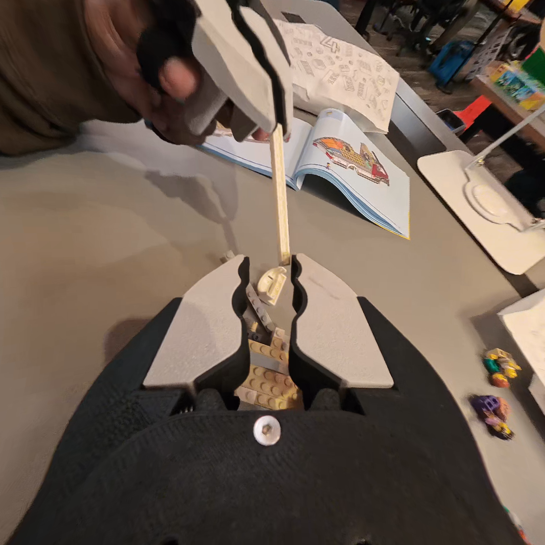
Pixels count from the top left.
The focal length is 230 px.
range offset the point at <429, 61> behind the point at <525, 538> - 293.7cm
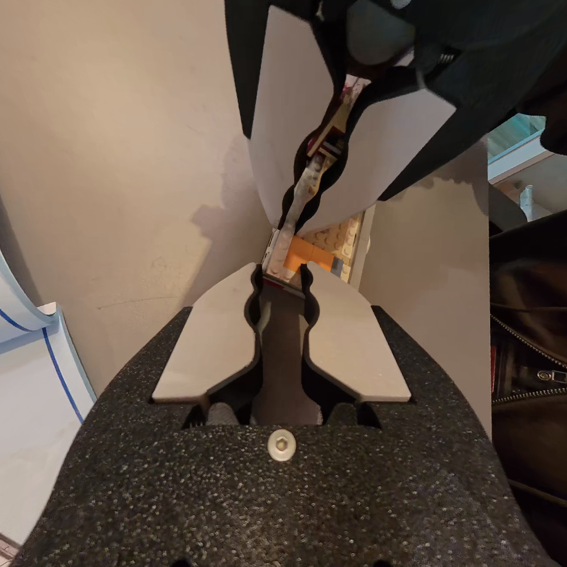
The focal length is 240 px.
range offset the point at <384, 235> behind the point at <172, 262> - 7.5cm
